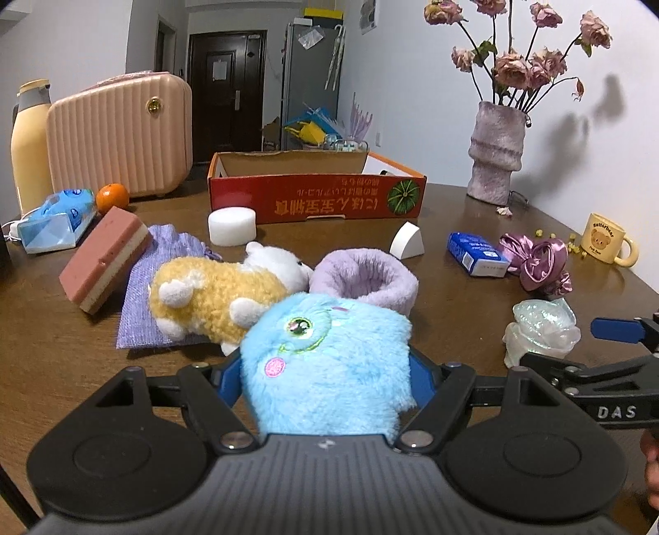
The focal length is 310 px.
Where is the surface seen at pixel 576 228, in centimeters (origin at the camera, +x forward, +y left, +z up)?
(59.4, -63.7, 12.0)

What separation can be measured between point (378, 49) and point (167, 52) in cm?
300.4

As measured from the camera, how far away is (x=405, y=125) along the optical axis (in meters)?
1.525

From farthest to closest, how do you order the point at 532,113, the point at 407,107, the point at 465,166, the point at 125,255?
the point at 407,107 → the point at 465,166 → the point at 532,113 → the point at 125,255

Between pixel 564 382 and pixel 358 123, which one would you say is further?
pixel 358 123

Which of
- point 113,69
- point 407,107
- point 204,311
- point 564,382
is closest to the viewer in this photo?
point 564,382

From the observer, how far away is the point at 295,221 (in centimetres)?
43.6

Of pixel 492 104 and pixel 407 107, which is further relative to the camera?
pixel 407 107

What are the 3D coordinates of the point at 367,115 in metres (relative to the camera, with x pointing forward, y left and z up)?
(2.044, -0.289, 1.177)

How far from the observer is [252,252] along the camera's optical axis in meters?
0.254

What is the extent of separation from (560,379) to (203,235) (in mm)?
409

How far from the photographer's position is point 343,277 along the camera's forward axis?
0.227 metres

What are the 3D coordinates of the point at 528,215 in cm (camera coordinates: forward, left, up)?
(62.9, -48.8, 14.5)

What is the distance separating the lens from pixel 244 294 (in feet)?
0.607

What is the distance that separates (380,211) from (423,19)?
143.5 centimetres

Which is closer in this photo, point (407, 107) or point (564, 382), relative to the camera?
point (564, 382)

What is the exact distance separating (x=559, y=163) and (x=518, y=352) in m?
0.731

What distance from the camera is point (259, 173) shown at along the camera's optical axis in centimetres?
59.7

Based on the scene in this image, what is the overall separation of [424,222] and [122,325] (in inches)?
17.53

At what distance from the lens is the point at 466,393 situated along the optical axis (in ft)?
0.262

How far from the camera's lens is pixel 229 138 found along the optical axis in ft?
14.210

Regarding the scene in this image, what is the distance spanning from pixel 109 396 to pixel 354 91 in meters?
2.721

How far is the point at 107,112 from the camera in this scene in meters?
0.391
